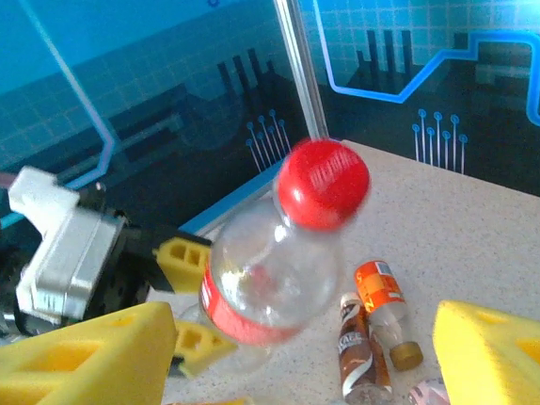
Operator: If you numbered the red-capped bottle near (274, 275) and the orange-label bottle near (378, 289) from left to right, which would get number 1: the orange-label bottle near (378, 289) or the red-capped bottle near (274, 275)?
Robot: the red-capped bottle
Operator: If I tell someone to run a cable straight from the camera to one object, which needs less cable, the orange-label bottle near (378, 289) or the red-capped bottle near (274, 275)?
Robot: the red-capped bottle
Operator: A laser rangefinder at the camera fires one pulse that strikes both the orange-label bottle near (378, 289) and the red-capped bottle near (274, 275). Does the reflection off the orange-label bottle near (378, 289) come back earlier?
Robot: no
Operator: If the image were mirrored left-to-right, which side would the red-capped bottle near (274, 275) be on relative to the orange-label bottle near (378, 289), right or left?
Robot: right
